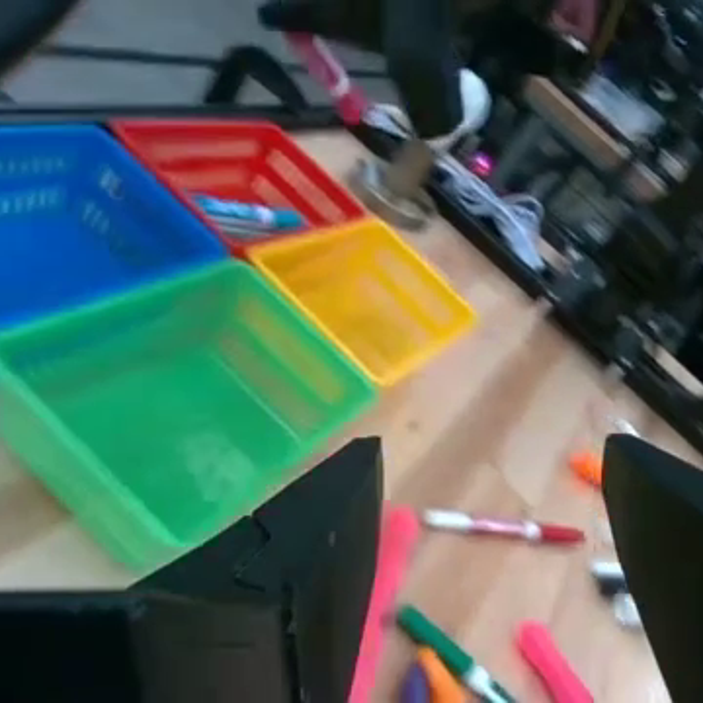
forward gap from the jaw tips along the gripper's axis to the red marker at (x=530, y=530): 26.4 cm
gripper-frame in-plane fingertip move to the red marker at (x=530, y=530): right: 4.8 cm and down: 19.9 cm
